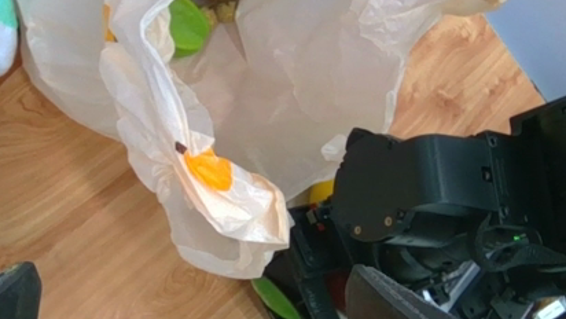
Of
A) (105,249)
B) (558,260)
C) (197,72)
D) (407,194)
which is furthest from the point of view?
(197,72)

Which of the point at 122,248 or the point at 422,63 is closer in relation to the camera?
the point at 122,248

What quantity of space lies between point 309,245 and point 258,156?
0.196 m

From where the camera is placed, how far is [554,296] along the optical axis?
0.671 m

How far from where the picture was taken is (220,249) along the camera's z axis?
358 mm

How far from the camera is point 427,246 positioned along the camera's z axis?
32.6 centimetres

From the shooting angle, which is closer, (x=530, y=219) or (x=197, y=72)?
(x=530, y=219)

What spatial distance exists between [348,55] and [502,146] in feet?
0.777

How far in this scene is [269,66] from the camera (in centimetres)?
59.9

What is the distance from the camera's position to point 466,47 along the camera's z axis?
81.2cm

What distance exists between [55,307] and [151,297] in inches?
3.23

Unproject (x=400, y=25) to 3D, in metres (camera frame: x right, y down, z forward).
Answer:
(0.090, -0.105, 0.497)

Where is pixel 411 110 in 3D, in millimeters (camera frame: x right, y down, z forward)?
(145, -55, 724)

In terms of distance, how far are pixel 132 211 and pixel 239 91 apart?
17.4 cm

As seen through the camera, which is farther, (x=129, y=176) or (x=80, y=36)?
(x=129, y=176)

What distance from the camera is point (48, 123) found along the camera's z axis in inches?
19.27

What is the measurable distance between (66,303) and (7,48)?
0.201 m

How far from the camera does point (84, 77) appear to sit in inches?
16.93

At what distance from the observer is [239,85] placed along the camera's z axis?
608 millimetres

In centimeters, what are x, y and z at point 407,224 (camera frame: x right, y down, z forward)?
(5.9, 3.2, 29.7)

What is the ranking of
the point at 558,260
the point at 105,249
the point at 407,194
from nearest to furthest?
1. the point at 407,194
2. the point at 558,260
3. the point at 105,249

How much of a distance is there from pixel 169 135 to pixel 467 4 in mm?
259

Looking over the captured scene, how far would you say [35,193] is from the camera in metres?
0.465
